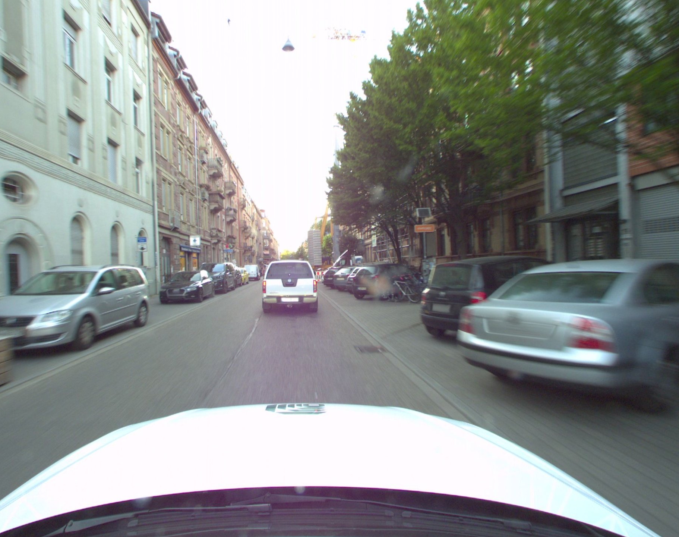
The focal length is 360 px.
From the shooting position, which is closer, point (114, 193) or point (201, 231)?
point (114, 193)

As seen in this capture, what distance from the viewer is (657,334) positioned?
3914mm

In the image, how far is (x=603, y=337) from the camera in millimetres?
3618

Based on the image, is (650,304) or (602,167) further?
(602,167)

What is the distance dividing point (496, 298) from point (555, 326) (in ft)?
2.92

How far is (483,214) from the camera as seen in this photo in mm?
23569

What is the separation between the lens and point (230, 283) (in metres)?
22.1

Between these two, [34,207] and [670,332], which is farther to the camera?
[34,207]

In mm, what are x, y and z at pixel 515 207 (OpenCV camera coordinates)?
(9071, -3199, 20672)

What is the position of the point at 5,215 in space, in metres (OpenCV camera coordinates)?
(-9.39, -1.48, 8.89)

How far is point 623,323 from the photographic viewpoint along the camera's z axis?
374 cm

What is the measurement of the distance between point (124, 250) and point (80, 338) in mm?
11610

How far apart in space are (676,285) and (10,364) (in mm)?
8300

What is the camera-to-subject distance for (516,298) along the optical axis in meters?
4.43

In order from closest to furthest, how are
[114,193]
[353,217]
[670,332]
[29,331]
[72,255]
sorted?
[670,332], [29,331], [72,255], [114,193], [353,217]

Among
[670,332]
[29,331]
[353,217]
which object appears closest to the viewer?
[670,332]

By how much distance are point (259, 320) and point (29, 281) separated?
5.55 meters

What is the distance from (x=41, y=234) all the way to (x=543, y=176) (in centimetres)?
2090

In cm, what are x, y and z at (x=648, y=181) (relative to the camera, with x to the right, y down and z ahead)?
(1016, -290, 1374)

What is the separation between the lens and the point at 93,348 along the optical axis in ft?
20.5

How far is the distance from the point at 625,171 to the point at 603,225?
13.8 ft

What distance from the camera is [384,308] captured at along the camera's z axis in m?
12.2

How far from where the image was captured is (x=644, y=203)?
1400 cm
